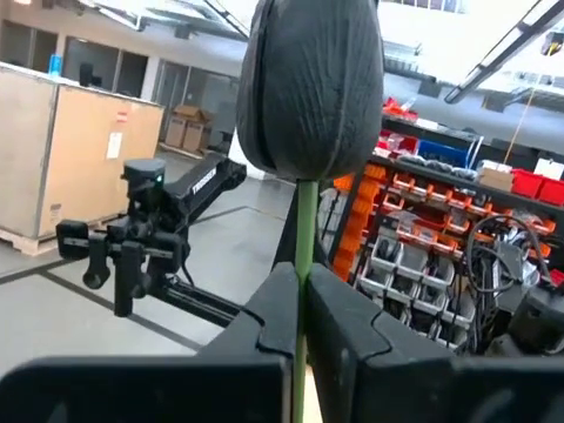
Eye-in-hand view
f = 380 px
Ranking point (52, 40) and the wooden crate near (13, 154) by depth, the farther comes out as point (52, 40).
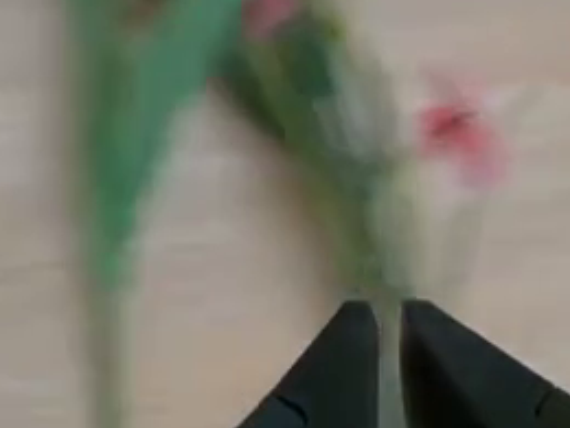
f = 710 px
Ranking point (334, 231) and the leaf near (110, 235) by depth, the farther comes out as point (334, 231).
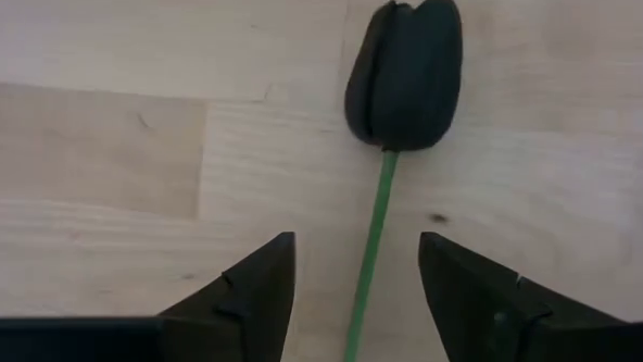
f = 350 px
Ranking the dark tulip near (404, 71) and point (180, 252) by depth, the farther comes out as point (180, 252).
